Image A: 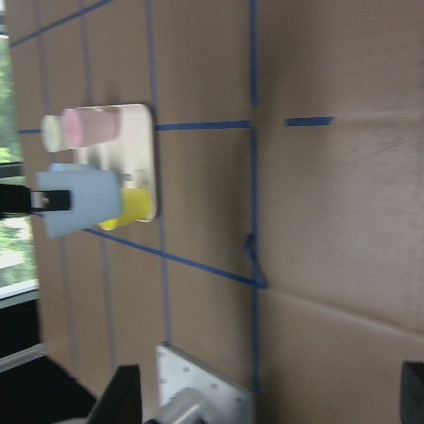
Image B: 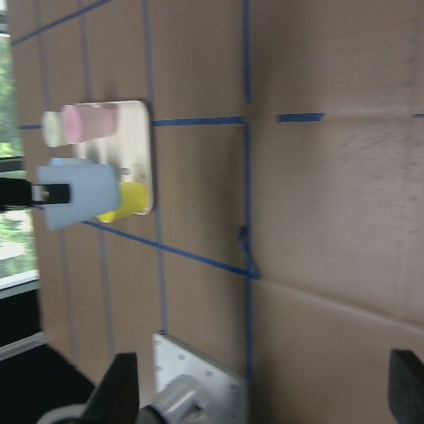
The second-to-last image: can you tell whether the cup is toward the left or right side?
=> left
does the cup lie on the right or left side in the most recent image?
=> left
